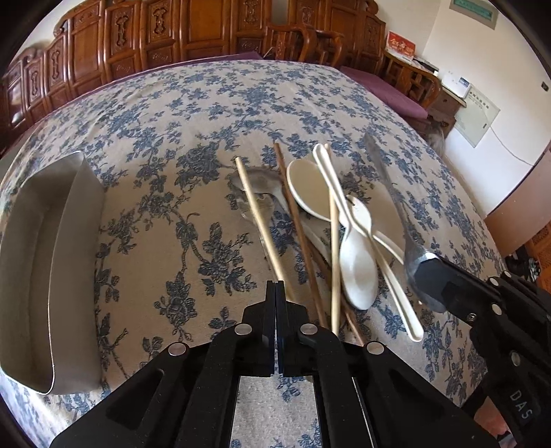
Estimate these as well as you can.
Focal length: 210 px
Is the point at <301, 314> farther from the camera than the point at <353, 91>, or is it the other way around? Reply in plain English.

The point at <353, 91> is further.

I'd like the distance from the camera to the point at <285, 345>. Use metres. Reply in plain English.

Roughly 0.075 m from the viewpoint.

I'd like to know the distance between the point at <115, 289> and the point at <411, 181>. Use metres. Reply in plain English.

About 0.352 m apart.

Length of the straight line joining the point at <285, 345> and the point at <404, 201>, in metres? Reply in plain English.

I'd say 0.224 m.

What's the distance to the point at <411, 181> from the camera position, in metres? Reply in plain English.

Estimated at 0.241 m.

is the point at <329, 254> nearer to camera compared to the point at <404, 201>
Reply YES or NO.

YES

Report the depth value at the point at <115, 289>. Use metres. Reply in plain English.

About 0.127 m from the camera.

